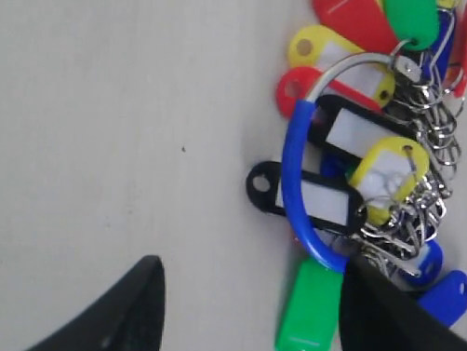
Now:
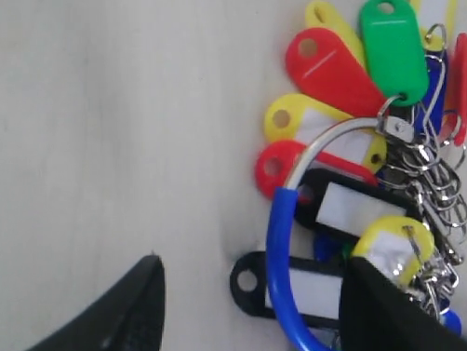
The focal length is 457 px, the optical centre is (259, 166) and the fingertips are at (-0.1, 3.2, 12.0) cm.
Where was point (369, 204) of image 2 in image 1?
[375, 130]
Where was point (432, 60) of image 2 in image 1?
[443, 13]
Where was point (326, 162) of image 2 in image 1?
[341, 91]
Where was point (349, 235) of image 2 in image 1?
[354, 156]
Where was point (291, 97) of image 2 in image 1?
[315, 28]
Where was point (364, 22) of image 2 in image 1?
out of view
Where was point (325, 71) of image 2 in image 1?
[347, 9]
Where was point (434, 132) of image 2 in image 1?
[439, 76]
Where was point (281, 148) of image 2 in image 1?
[301, 73]
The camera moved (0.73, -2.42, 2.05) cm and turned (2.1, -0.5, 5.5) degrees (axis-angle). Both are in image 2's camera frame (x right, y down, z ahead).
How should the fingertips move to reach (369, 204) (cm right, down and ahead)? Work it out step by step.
Same point in image 1: (375, 130)
Lens distortion: small
With the camera's turn undone = (375, 130) rotated by (-2.1, 0.5, -5.5) degrees = (376, 136)
Shift in y = 136 − 204 = -68 px
Pixels from centre = 136 − 166 = -30 px
Depth = (focal length × move down − pixels from centre × move ahead) / shift = (457 × (-2.42) − (-30) × 2.05) / (-68) = (-1105.94 − (-61.5)) / (-68) = -1044.44 / (-68) = 15.4 cm
Right of the camera = (x − centre x) × depth / focal length = (369 − 259) × 15.4 / 457 = 3.7 cm
Down from the camera = (y − centre y) × depth / focal length = (204 − 166) × 15.4 / 457 = 1.3 cm
From the fingertips = (right, down, depth) − fingertips = (3.7, 1.3, 15.4) − (-0.1, 3.2, 12.0) = (3.8, -1.9, 3.4) cm
Would the fingertips close on that exact spot? no
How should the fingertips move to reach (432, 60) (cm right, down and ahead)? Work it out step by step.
Same point in image 1: (443, 13)
Lens distortion: small
With the camera's turn undone = (443, 13) rotated by (-2.1, 0.5, -5.5) degrees = (431, 14)
Shift in y = 14 − 60 = -46 px
Pixels from centre = 14 − 166 = -152 px
Depth = (focal length × move down − pixels from centre × move ahead) / shift = (457 × (-2.42) − (-152) × 2.05) / (-46) = (-1105.94 − (-311.6)) / (-46) = -794.34 / (-46) = 17.3 cm
Right of the camera = (x − centre x) × depth / focal length = (432 − 259) × 17.3 / 457 = 6.5 cm
Down from the camera = (y − centre y) × depth / focal length = (60 − 166) × 17.3 / 457 = -4.0 cm
From the fingertips = (right, down, depth) − fingertips = (6.5, -4.0, 17.3) − (-0.1, 3.2, 12.0) = (6.6, -7.2, 5.3) cm
Would the fingertips close on that exact spot? no
